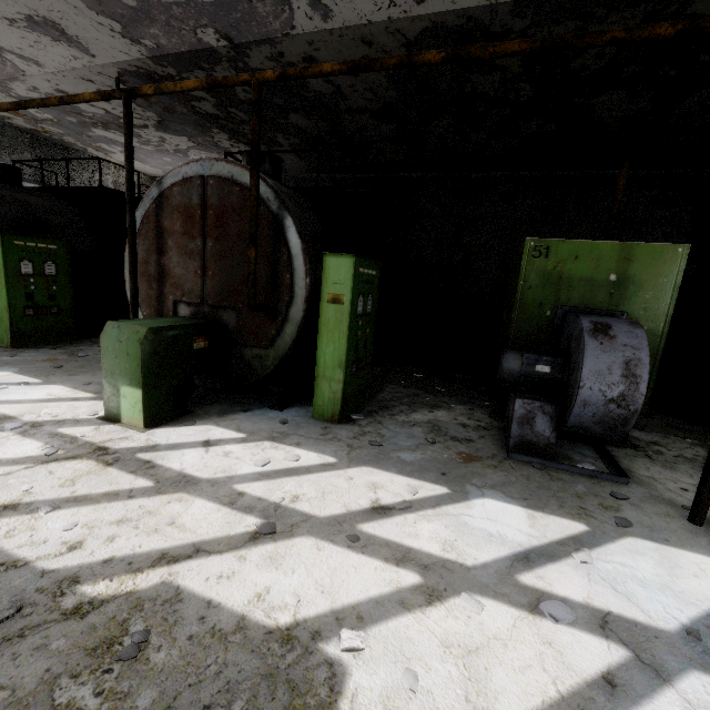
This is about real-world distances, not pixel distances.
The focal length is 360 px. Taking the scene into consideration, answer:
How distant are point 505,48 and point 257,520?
5.06 meters

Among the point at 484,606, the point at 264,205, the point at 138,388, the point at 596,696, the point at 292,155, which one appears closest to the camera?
the point at 596,696

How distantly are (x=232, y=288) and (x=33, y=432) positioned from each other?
9.93 feet

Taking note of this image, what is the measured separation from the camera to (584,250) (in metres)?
5.19

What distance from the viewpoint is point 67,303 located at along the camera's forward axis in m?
8.68

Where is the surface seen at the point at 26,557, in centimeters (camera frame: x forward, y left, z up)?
(250, 231, -142)

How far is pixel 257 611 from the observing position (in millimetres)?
2252

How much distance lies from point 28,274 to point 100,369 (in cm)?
326

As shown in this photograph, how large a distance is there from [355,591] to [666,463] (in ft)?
16.6

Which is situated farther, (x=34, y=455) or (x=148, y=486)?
(x=34, y=455)

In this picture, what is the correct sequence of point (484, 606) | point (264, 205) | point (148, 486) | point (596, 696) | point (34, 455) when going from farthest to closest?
point (264, 205)
point (34, 455)
point (148, 486)
point (484, 606)
point (596, 696)

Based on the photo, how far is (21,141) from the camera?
14.5 metres

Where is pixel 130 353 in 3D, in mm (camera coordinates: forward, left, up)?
(4430, 2803, 21)

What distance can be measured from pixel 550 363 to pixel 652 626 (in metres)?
3.01

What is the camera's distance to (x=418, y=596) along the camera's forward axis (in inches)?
97.4

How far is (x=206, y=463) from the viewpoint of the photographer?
392 centimetres

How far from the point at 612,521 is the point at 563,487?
0.60 metres

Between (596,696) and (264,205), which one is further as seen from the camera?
(264,205)

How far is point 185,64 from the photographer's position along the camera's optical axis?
28.5ft

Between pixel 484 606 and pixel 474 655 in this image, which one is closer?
pixel 474 655

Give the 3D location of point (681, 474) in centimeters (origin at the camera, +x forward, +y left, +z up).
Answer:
(471, -433, -158)

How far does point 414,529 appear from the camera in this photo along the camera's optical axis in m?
3.15

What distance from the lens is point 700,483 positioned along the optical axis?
3.57 meters
